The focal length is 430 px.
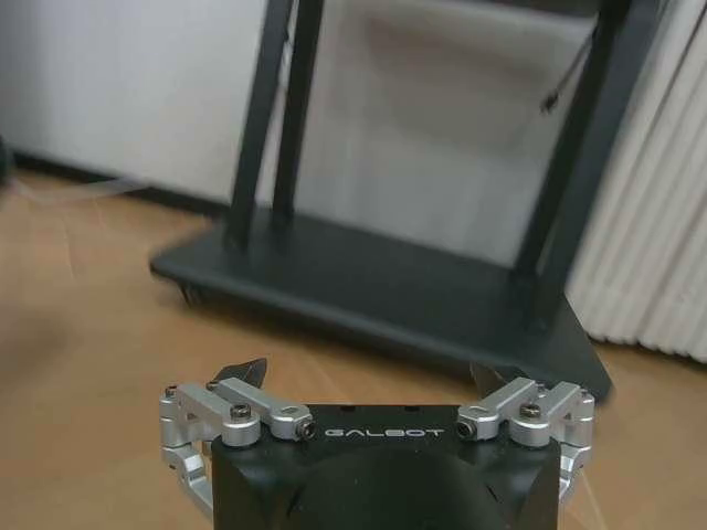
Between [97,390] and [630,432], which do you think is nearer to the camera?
[97,390]

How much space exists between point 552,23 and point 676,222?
0.438 meters

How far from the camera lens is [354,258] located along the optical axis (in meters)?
0.810

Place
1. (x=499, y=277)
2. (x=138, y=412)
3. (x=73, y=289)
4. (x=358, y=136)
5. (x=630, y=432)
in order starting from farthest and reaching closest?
(x=358, y=136) → (x=499, y=277) → (x=73, y=289) → (x=630, y=432) → (x=138, y=412)

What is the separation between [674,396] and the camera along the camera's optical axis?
0.748 meters

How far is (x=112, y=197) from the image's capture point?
112.0 cm

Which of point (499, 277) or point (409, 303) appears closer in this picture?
point (409, 303)

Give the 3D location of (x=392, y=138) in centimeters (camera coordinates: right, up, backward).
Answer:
(10.0, 28.9, -95.5)

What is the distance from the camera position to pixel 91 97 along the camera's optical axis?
1.067 metres

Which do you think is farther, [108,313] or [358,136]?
[358,136]

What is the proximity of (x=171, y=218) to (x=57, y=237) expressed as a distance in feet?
0.875

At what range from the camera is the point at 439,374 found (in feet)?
2.177

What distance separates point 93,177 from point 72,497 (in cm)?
96.4

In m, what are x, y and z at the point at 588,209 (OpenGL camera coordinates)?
(0.349, 0.087, -0.623)

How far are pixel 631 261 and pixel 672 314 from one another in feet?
0.444

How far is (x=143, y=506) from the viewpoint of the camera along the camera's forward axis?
390mm

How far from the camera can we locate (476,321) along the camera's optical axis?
666 millimetres

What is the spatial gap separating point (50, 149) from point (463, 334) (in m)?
1.165

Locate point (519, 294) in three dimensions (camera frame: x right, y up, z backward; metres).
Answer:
(0.321, -0.047, -0.803)

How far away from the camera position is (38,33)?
40.85 inches

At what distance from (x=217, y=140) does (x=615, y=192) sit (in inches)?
33.62

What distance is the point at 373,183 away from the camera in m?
0.996

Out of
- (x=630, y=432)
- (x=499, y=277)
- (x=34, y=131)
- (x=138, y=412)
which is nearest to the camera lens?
(x=138, y=412)
